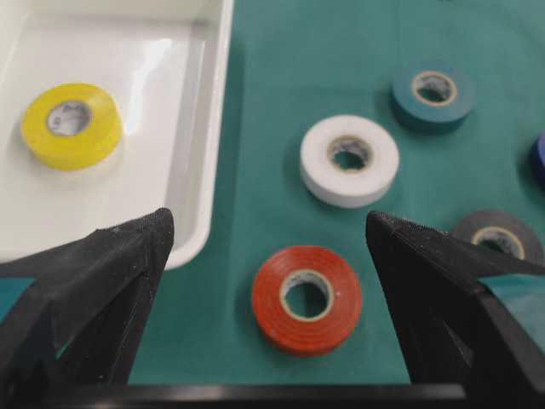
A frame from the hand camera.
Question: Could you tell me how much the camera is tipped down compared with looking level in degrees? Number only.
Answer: 61

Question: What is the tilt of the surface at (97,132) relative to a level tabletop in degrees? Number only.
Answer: 8

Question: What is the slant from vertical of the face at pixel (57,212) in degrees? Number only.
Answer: 89

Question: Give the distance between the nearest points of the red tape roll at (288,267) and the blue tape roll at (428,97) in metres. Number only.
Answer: 0.141

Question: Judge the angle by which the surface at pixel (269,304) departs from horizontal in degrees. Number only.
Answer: 3

